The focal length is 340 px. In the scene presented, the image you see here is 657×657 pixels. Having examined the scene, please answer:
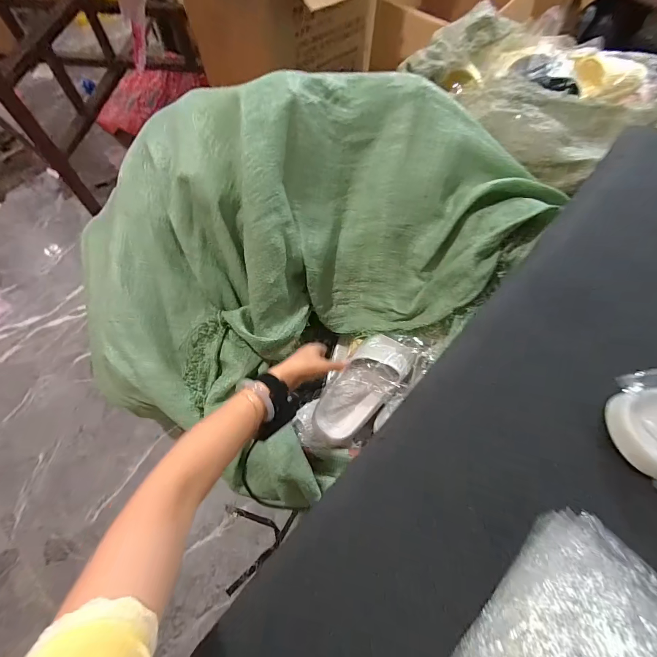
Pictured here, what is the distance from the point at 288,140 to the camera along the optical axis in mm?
553

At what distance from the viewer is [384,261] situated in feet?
2.251

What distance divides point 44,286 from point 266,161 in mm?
1370

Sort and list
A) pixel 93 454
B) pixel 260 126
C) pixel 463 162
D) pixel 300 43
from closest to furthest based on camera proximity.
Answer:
1. pixel 260 126
2. pixel 463 162
3. pixel 300 43
4. pixel 93 454

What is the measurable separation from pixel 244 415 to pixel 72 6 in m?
1.730

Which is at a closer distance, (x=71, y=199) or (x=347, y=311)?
(x=347, y=311)

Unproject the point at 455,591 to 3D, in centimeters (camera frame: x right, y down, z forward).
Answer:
(10.5, 21.7, 27.7)

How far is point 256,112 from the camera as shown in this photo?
0.503m

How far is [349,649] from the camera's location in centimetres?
26.9

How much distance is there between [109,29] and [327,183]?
5.353 ft

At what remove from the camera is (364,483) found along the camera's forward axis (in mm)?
323

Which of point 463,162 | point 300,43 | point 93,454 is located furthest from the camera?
point 93,454

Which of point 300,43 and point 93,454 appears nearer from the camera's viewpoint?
point 300,43

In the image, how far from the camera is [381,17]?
1.296 meters

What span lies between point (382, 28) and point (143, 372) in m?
1.553

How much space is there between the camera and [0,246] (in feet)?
4.325

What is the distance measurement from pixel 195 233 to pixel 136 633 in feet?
1.761

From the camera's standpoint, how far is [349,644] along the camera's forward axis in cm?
27.1

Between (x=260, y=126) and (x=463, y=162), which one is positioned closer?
(x=260, y=126)

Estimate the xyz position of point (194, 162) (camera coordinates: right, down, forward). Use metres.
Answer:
(-0.217, -0.268, 0.542)

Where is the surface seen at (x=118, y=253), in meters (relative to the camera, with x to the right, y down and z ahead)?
(-0.375, -0.134, 0.599)

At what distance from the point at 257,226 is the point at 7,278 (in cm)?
141.4

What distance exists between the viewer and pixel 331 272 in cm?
70.2
